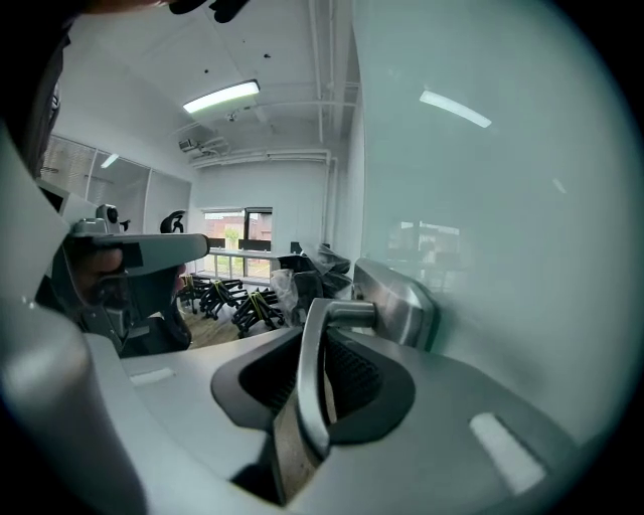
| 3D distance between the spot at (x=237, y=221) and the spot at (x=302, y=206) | 1.73 metres |
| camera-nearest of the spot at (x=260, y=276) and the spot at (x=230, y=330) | the spot at (x=230, y=330) |
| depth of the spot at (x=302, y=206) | 3.22 metres |
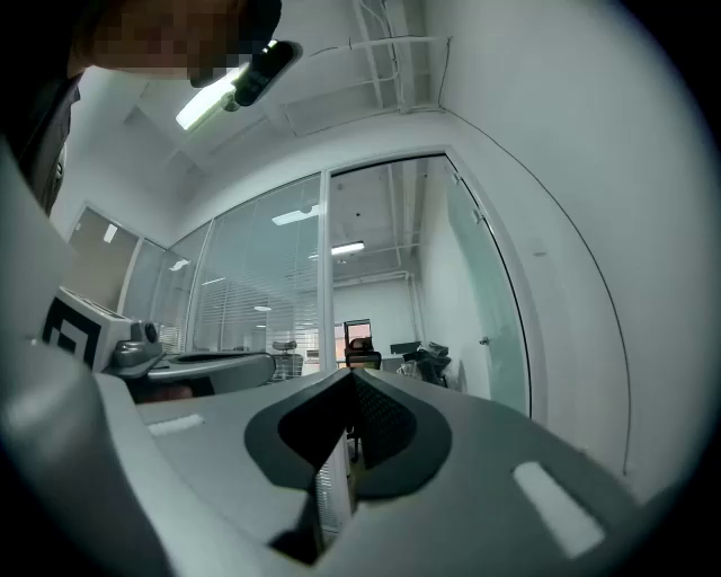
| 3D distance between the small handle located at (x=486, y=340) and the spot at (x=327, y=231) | 1.67 metres |
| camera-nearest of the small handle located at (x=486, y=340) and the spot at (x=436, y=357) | the small handle located at (x=486, y=340) |
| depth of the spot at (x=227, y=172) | 1.90 metres |
